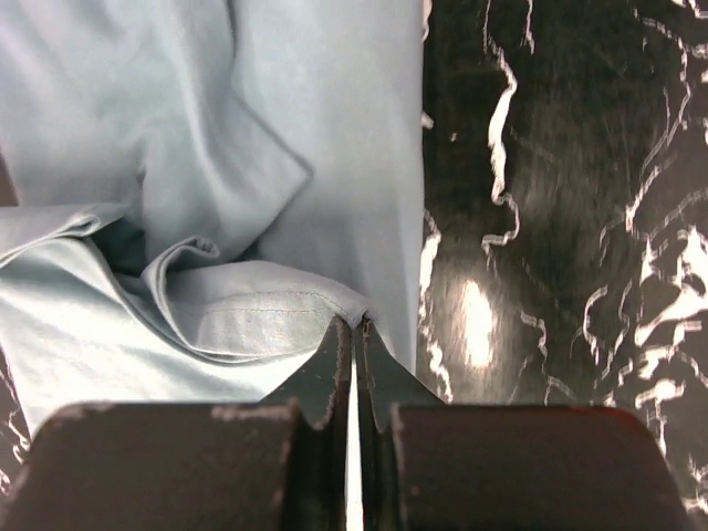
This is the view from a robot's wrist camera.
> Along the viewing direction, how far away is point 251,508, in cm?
2.9
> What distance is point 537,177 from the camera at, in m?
0.194
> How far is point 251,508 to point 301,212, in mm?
187
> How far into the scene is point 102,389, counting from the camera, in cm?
23.3
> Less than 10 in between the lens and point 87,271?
Yes
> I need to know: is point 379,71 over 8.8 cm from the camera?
Yes
